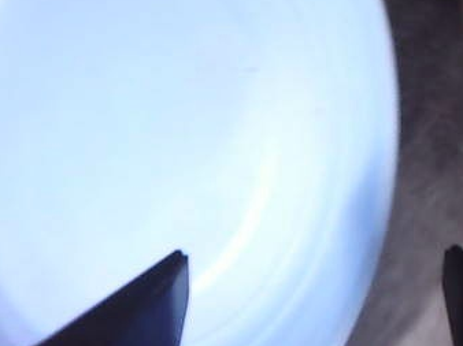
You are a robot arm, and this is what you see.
<question>Quick one: in the hand's frame, is the plate seen at (132, 47) up or down from the tool line, and how far (inches)?</question>
<answer>0.9 inches up</answer>
<question>Should you shift left or right to be lined up with the plate seen at (132, 47)?</question>
<answer>left</answer>
<question>In the approach direction, what's the distance between the fingertips and the plate seen at (132, 47) (inches)?</question>
<answer>3.3 inches</answer>
